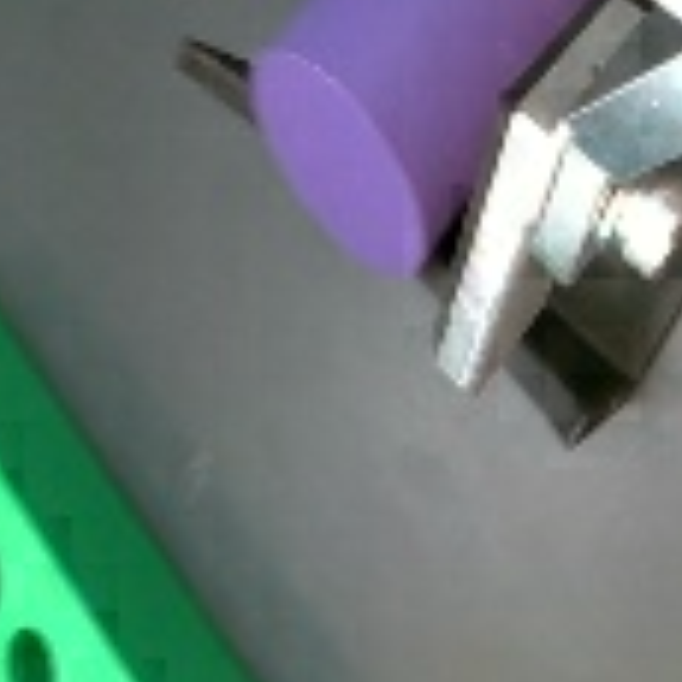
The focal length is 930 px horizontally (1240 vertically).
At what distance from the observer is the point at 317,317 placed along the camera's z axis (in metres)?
0.31

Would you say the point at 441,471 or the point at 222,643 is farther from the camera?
the point at 222,643

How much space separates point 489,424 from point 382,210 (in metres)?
0.10

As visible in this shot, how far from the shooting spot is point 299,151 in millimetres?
216

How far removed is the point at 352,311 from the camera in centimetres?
30.1

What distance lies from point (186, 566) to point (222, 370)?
2.17 inches

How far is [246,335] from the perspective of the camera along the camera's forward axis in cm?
31.7

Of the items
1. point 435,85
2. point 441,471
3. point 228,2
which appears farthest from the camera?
point 228,2

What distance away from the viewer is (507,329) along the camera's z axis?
135mm

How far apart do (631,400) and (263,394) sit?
0.11m

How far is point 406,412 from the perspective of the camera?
29.6 cm

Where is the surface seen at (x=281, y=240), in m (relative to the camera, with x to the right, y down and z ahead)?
(-0.020, -0.025, 0.311)

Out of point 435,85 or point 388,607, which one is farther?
point 388,607

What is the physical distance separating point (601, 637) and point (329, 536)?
0.08m

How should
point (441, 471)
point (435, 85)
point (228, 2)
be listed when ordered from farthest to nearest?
1. point (228, 2)
2. point (441, 471)
3. point (435, 85)

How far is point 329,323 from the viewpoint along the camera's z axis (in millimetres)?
305

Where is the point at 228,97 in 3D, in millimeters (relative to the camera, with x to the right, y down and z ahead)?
(-30, -48, 242)

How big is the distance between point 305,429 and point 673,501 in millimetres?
109

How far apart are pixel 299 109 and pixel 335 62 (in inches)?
0.70

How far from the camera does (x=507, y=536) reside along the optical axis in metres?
0.28

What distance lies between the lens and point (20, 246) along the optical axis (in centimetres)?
35.7

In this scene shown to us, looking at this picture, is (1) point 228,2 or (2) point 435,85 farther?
(1) point 228,2

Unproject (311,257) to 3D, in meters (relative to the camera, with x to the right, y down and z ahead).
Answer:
(-0.010, -0.021, 0.307)
